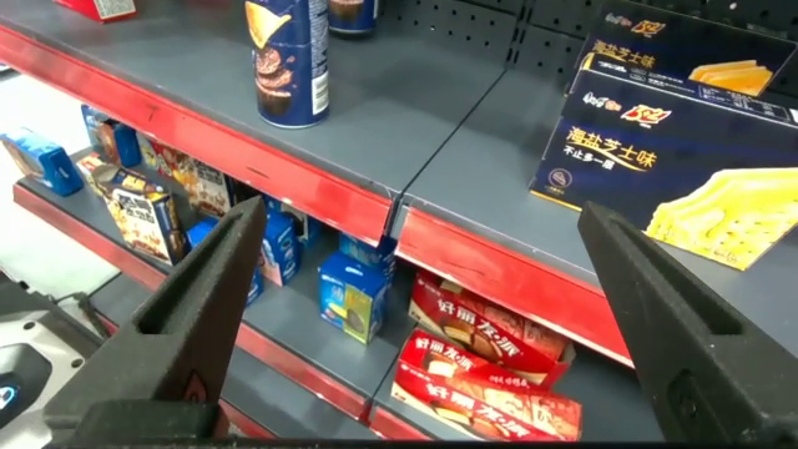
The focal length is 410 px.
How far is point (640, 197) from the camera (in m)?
0.280
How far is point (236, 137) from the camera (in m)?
0.342
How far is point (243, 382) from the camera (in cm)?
82.5
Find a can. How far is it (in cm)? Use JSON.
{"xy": [287, 23], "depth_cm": 28.9}
